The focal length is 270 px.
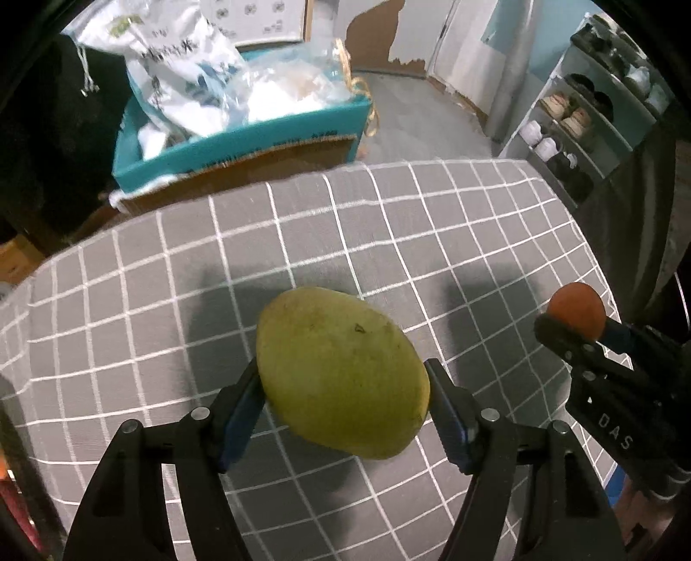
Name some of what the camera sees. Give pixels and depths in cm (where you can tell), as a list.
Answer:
- teal cardboard box (241, 142): 26.0 cm
- green-yellow mango (341, 371): 7.5 cm
- grey checked cloth (388, 241): 19.2 cm
- shoe rack (587, 117)

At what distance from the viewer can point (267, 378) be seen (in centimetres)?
8.4

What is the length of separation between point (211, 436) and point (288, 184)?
159 mm

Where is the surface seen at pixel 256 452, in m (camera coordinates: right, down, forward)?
(-0.052, 0.096, 0.131)

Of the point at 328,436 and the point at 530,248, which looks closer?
the point at 328,436

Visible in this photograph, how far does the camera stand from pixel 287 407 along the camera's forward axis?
0.08m

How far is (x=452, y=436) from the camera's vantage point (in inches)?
2.69

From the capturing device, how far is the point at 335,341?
0.08 meters

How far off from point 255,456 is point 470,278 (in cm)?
20.4

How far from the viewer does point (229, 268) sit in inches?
6.36

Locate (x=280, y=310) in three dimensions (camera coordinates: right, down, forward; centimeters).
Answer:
(-2.2, 0.7, 8.9)

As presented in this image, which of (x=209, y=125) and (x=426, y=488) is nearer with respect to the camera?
(x=426, y=488)

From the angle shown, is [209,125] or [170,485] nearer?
[170,485]

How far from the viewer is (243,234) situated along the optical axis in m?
0.16

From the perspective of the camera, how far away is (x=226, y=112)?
0.900 ft

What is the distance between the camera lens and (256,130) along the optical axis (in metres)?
0.26

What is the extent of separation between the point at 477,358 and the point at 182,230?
0.23 metres

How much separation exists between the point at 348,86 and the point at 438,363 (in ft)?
1.09
